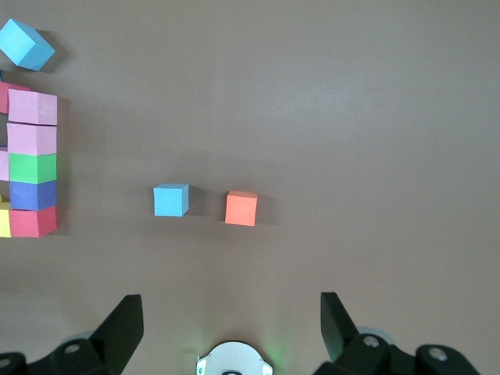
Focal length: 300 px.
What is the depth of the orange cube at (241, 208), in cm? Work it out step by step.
Real span ≈ 6.0 cm
Opposite edges: (227, 207), (255, 209)
Span in pixels = sqrt((255 - 227)^2 + (209 - 207)^2) = 28 px
Distance from the camera = focal length * real span / span in pixels = 300 * 6.0 / 28 = 64.3 cm
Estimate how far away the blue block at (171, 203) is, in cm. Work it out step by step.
Real span ≈ 6.7 cm
Opposite edges: (171, 183), (171, 216)
Span in pixels = 216 - 183 = 33 px
Distance from the camera = focal length * real span / span in pixels = 300 * 6.7 / 33 = 60.9 cm
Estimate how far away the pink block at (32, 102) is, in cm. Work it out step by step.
Real span ≈ 6.2 cm
Opposite edges: (31, 122), (34, 92)
Span in pixels = sqrt((34 - 31)^2 + (122 - 92)^2) = 30 px
Distance from the camera = focal length * real span / span in pixels = 300 * 6.2 / 30 = 62.0 cm
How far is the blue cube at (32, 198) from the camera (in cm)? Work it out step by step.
Real span ≈ 5.7 cm
Opposite edges: (32, 183), (32, 210)
Span in pixels = 210 - 183 = 27 px
Distance from the camera = focal length * real span / span in pixels = 300 * 5.7 / 27 = 63.3 cm
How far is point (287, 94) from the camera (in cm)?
64.1
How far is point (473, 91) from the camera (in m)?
0.627
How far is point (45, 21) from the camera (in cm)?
62.7
